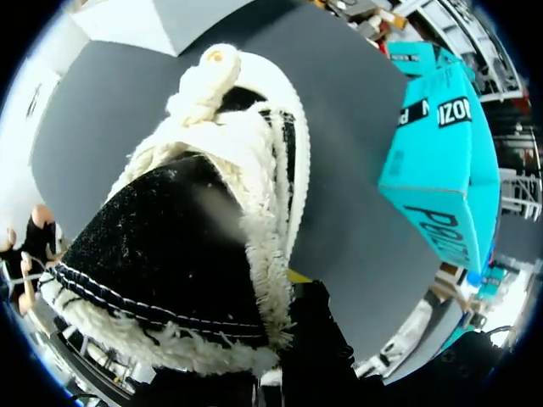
depth of point x=323, y=133 = 0.230 metres
estimated depth of point x=352, y=326 = 0.289 metres
closer one (point x=404, y=296, point x=323, y=215) = point x=323, y=215
measured depth of point x=351, y=301 = 0.275 metres
